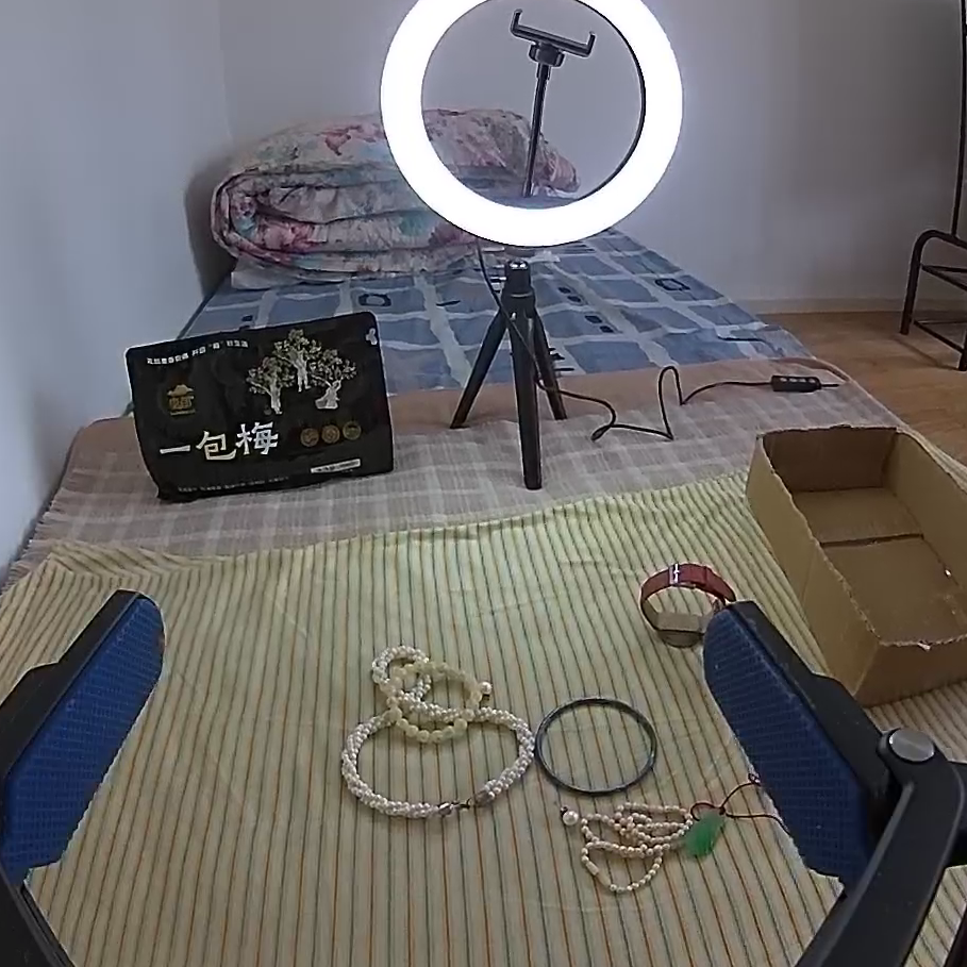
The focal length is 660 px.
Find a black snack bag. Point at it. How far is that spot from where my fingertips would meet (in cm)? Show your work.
Where the fingertips would meet: at (425, 585), depth ≈ 13.1 cm
Black snack bag: at (260, 407), depth ≈ 58.3 cm
Forward = object depth - fingertip depth = 58.3 - 13.1 = 45.2 cm
Right of the fingertips ≈ -15.1 cm
Down from the fingertips ≈ -4.1 cm
Distance = √(forward² + right² + down²) = √(45.2² + (-15.1)² + (-4.1)²) = 47.8 cm
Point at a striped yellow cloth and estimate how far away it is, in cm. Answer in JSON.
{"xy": [234, 892], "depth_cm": 25.7}
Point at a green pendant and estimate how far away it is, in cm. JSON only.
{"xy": [705, 836], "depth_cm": 27.0}
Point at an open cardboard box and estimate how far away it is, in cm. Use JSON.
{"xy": [894, 551], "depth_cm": 43.7}
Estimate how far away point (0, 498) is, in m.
0.50
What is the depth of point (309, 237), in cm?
124.7
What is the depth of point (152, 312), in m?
0.97
